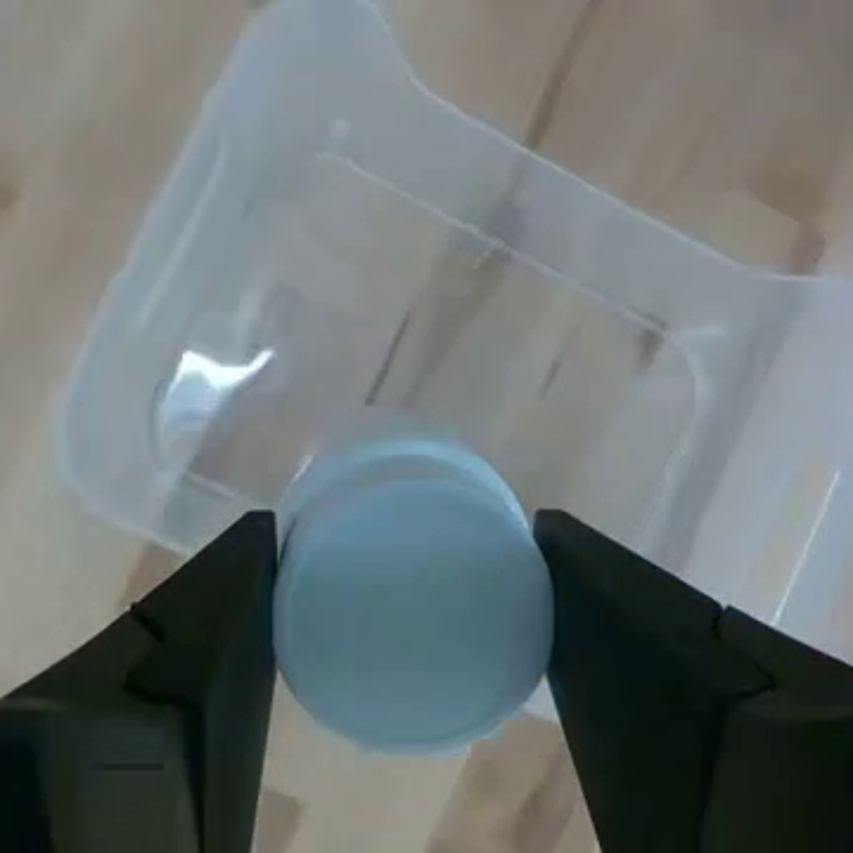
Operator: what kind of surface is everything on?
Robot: it's a light wooden surface with some darker grain and patches.
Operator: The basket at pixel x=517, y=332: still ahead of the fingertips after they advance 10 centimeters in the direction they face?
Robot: Yep.
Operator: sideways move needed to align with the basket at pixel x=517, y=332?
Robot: 5.0 centimeters right.
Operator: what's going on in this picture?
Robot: a black two-fingered gripper is holding a round, pale blue object near a clear plastic container on a wooden surface.
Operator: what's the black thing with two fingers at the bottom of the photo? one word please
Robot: gripper
